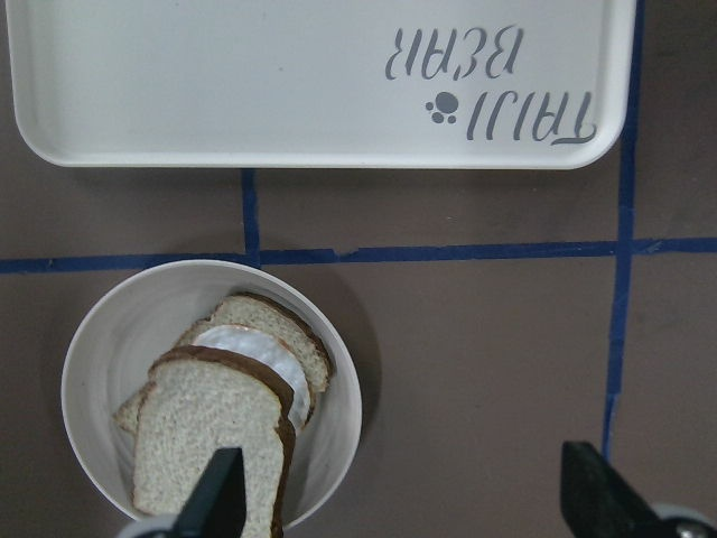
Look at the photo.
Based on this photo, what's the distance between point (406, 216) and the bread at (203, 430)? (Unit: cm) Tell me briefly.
Measured in 3D, the distance from point (406, 216) to the bread at (203, 430) is 18.7 centimetres.
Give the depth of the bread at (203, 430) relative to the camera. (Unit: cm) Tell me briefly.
The bread at (203, 430) lies at roughly 32.5 centimetres from the camera.
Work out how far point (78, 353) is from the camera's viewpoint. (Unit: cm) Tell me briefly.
From the lens, point (78, 353) is about 34.2 centimetres away.
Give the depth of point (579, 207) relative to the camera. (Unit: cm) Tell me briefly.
Point (579, 207) sits 33.6 centimetres from the camera.
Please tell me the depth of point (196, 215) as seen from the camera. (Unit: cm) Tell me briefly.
In this image, the depth of point (196, 215) is roughly 34.8 centimetres.
